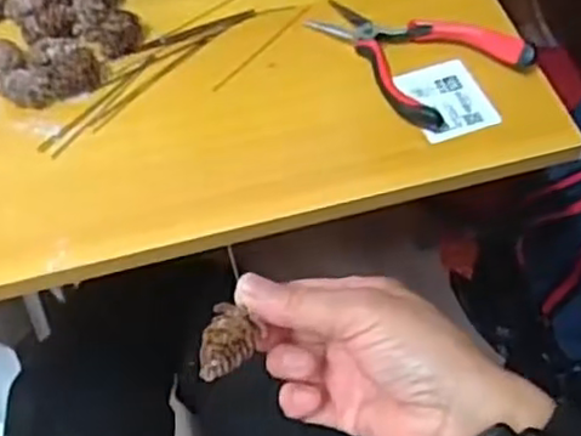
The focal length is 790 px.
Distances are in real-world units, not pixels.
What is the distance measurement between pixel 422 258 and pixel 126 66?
1.964 ft

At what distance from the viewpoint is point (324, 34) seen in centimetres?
53.1

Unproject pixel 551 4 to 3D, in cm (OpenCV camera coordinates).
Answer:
(39.2, -32.1, 119.6)

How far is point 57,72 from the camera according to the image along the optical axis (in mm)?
501

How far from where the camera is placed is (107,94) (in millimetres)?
511

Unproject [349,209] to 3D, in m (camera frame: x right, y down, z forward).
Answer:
(0.035, -0.005, 0.465)

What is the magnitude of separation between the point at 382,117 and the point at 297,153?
5.7 centimetres

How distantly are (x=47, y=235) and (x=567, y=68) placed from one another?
0.92 meters

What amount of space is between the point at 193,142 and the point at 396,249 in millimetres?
612

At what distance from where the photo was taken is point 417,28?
20.60 inches

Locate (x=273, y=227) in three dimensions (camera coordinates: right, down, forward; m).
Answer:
(-0.010, 0.006, 0.460)

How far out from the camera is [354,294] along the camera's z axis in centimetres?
34.3

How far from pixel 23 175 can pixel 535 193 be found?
627 millimetres

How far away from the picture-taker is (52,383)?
1.660ft

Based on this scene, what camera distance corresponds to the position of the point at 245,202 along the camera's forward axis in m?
0.47

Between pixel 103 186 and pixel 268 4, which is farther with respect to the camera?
pixel 268 4

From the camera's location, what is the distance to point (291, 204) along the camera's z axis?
46.2cm

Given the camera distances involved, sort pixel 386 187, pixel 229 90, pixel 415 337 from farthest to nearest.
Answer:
pixel 229 90 → pixel 386 187 → pixel 415 337

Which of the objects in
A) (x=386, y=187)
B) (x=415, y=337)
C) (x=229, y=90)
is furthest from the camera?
(x=229, y=90)

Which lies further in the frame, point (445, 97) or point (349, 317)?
point (445, 97)

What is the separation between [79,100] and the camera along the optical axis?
507 mm

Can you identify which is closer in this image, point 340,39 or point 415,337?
point 415,337

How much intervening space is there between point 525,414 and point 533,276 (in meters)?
0.62
